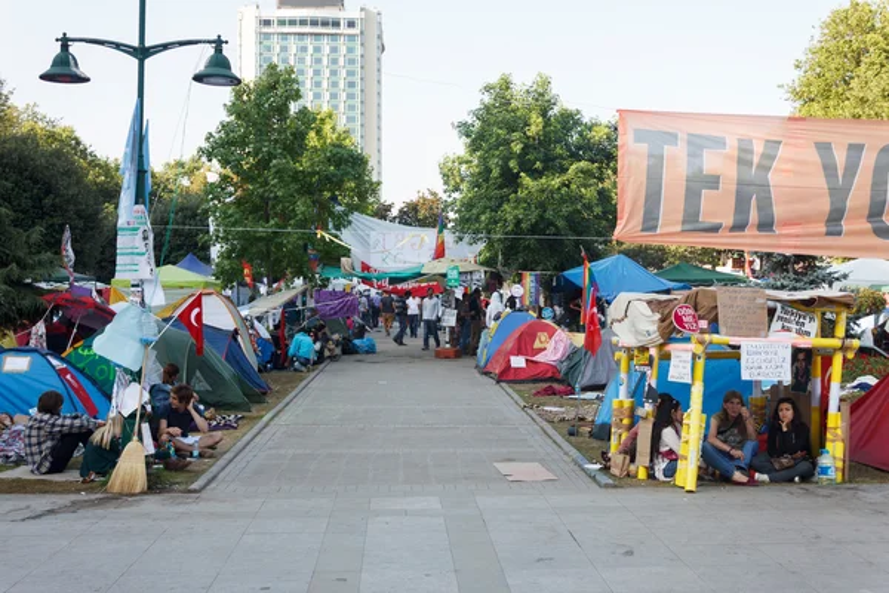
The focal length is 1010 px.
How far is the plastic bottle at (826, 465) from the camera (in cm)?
1123.4
